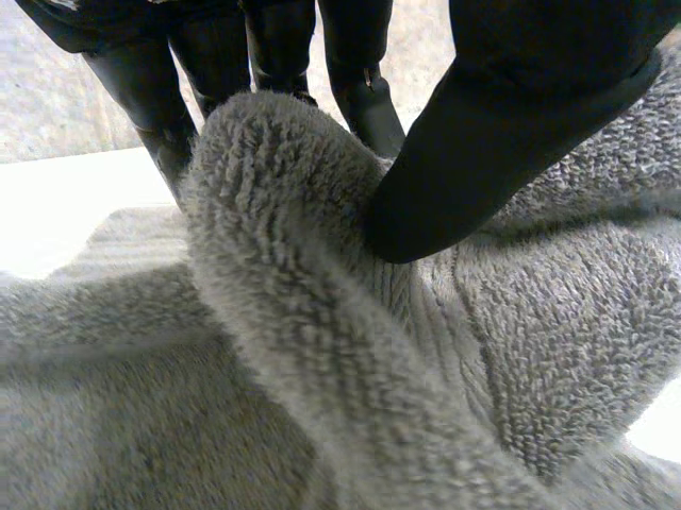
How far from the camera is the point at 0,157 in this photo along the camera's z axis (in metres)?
0.504

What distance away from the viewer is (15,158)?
511mm

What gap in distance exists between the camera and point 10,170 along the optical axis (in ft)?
1.577

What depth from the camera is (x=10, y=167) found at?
1.624ft

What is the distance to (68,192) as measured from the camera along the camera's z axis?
40.3 centimetres

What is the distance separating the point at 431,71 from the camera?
798 mm

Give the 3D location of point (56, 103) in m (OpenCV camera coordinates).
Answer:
(-0.352, -0.192, 0.512)

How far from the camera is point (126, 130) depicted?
0.563 metres

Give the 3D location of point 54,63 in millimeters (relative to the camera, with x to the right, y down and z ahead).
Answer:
(-343, -234, 495)

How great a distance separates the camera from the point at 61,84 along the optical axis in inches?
19.93

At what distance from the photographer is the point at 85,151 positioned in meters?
0.548
